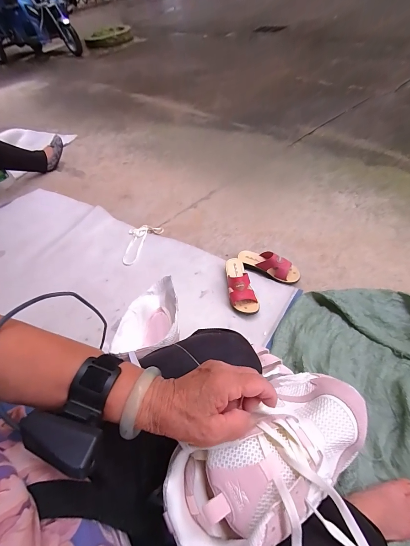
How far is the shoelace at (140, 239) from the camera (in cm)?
114.7
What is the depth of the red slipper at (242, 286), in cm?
90.8
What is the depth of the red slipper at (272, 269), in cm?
95.7
